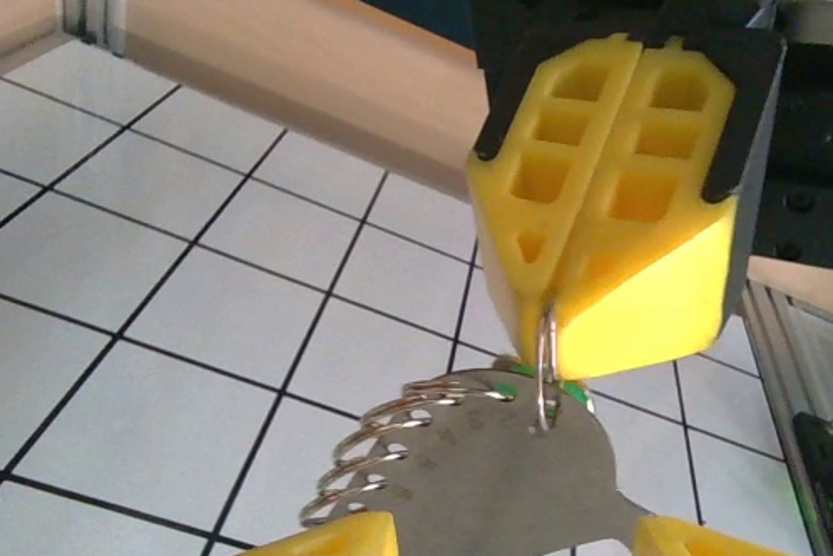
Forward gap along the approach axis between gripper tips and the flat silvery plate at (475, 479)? Along the tool axis, the flat silvery plate at (475, 479) sits beyond the tool tip by 2.6 cm.
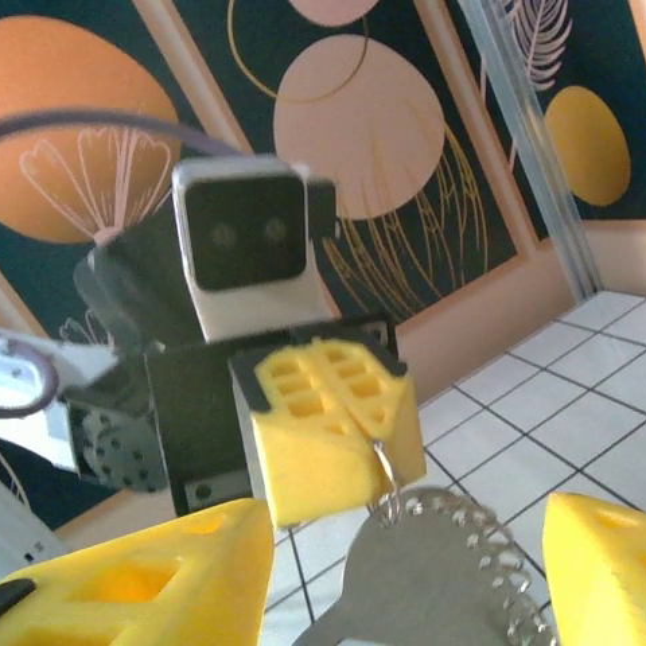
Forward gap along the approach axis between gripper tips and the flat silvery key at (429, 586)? Along the tool axis, the flat silvery key at (429, 586) sits beyond the tool tip by 2.5 cm.
